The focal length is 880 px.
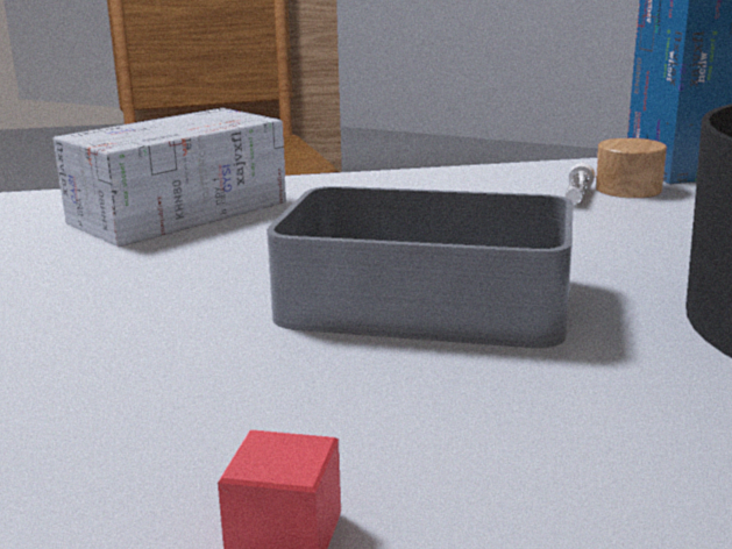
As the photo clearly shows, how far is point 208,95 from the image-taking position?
2.15 meters

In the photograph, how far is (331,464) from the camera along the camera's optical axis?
0.27 m

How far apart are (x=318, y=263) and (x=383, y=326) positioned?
0.141 feet

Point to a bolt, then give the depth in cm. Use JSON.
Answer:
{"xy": [580, 182], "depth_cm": 62.0}

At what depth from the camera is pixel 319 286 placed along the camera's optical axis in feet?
1.37

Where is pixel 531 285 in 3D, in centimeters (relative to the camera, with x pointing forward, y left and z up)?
(39.5, -7.4, -0.5)

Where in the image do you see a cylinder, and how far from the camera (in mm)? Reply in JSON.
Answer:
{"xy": [630, 168], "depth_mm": 622}

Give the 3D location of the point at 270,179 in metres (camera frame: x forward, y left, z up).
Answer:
(0.621, 0.067, 0.067)

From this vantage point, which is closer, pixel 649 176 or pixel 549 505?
pixel 549 505

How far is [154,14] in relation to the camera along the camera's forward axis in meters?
2.05

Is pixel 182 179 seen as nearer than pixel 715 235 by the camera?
No

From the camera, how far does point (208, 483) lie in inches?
12.20

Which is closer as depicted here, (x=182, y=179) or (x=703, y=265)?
(x=703, y=265)

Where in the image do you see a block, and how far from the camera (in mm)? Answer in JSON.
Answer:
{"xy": [281, 494], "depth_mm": 257}

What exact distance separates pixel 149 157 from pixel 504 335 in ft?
0.87

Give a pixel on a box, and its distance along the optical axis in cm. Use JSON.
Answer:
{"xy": [170, 173], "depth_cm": 56.3}

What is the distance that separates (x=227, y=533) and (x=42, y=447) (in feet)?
0.35

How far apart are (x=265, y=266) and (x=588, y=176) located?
0.27 metres

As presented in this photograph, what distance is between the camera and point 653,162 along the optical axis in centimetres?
62.2

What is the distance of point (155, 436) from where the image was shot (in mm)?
340

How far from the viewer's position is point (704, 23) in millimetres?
624
